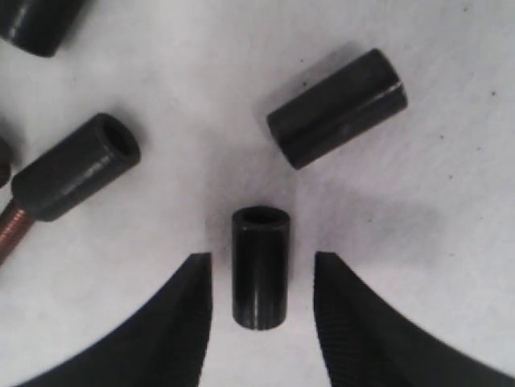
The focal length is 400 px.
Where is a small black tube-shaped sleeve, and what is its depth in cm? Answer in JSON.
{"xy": [261, 278], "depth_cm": 12.0}
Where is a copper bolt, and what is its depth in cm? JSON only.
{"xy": [10, 234], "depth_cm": 12.5}
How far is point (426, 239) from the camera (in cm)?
12.7
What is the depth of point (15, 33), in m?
0.103
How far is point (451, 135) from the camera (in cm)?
11.8
